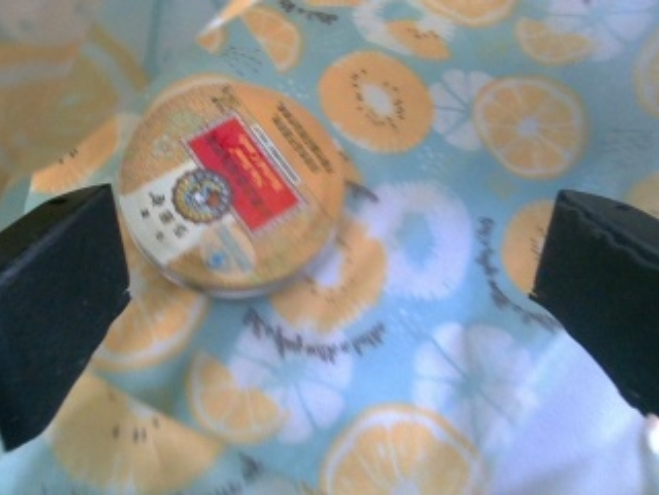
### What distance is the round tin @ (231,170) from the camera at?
14.0 cm

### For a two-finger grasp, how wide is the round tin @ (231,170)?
6.9 cm

